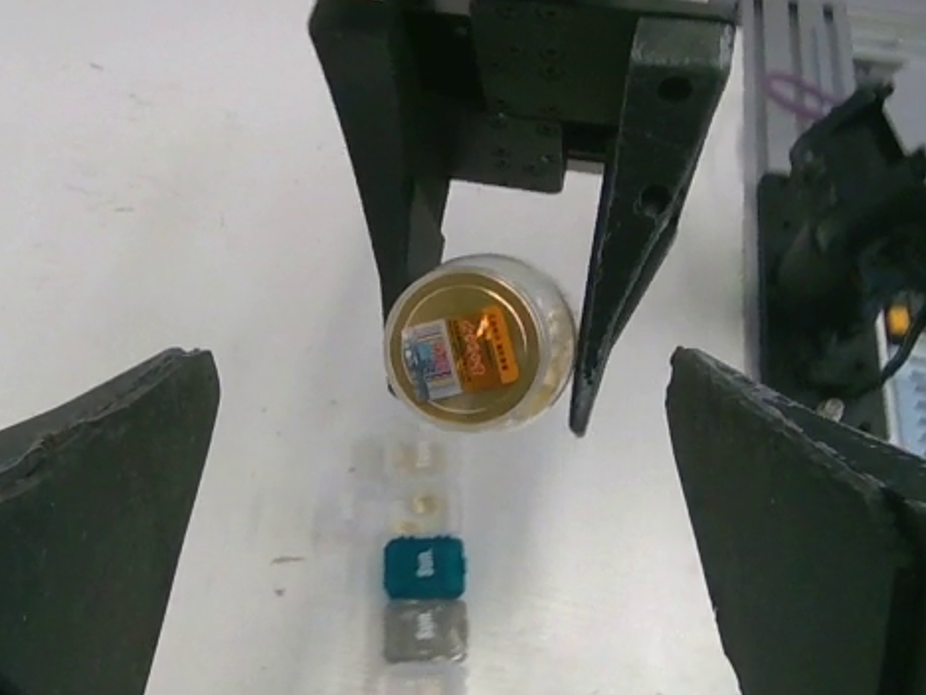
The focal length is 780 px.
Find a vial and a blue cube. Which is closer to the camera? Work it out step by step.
Vial: pixel (481, 333), depth ≈ 18.1 cm
Blue cube: pixel (424, 567), depth ≈ 37.7 cm
Depths: 18.1 < 37.7
Answer: vial
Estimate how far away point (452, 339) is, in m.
0.183
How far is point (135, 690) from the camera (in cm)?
11.4
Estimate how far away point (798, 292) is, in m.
0.463
